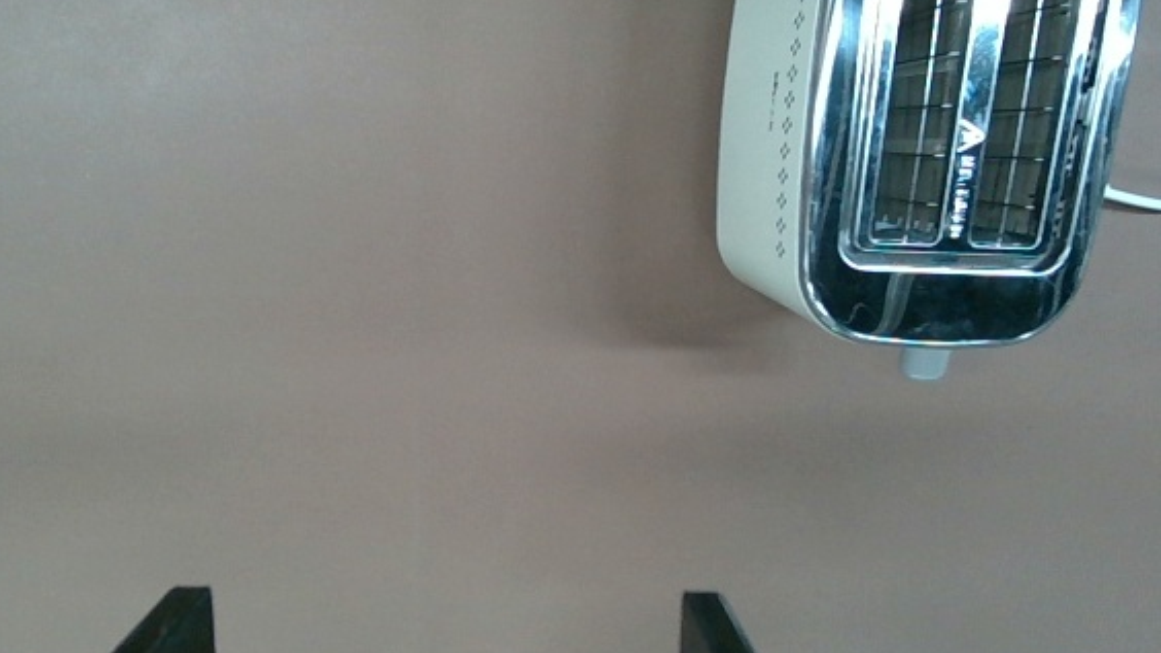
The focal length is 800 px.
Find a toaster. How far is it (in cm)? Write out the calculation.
Pixel: (935, 25)
Endpoints: (728, 54), (1115, 123)
Size in the image = sqrt((1115 - 728)^2 + (123 - 54)^2) = 393 px
Actual size ≈ 21.1 cm
Distance = focal length * actual size / size in the image = 800 * 21.1 / 393 = 43.0 cm
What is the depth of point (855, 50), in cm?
37.8
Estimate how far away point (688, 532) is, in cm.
62.5
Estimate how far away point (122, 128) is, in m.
0.548
